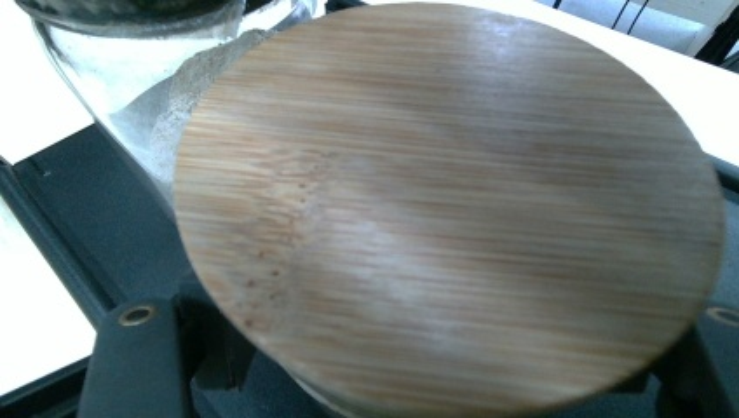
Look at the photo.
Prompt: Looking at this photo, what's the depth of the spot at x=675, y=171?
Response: 4.3 centimetres.

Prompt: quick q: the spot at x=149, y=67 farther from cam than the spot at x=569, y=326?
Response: Yep.

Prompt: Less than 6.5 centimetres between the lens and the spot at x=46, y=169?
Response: Nope.

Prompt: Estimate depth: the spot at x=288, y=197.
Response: 4.2 centimetres.

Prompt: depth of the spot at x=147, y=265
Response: 13.2 centimetres.

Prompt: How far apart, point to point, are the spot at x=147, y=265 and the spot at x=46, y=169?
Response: 7.1 centimetres.

